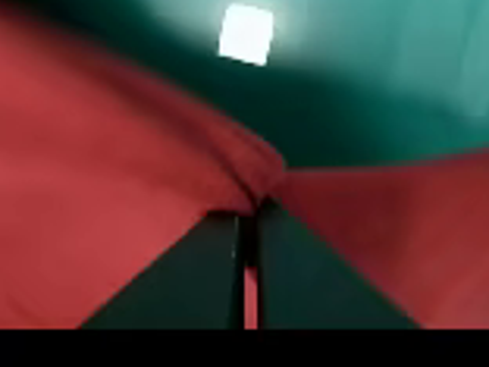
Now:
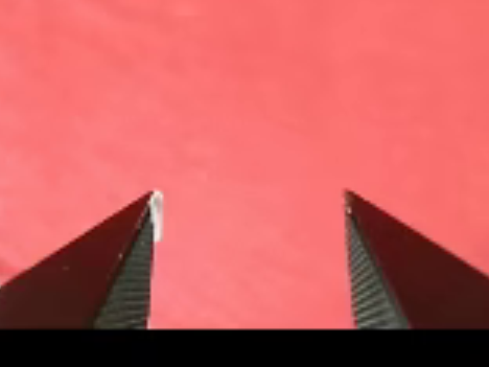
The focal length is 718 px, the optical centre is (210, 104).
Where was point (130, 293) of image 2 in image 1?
on the gripper
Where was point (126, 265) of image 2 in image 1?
on the gripper
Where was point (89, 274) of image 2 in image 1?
on the gripper
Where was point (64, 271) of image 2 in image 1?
on the gripper
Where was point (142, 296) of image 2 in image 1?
on the gripper
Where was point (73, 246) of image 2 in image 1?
on the gripper
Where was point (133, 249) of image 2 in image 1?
on the gripper
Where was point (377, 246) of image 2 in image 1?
on the gripper
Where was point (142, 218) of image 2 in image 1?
on the gripper
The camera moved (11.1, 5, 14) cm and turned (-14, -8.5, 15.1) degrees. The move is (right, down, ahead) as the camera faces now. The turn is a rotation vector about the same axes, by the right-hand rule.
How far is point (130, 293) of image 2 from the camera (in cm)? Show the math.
Match in image 1: it moves with the camera, so can't triangulate
Estimated depth ≈ 17.2 cm
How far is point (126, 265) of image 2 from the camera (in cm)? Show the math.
Match in image 1: it moves with the camera, so can't triangulate
Estimated depth ≈ 16.7 cm
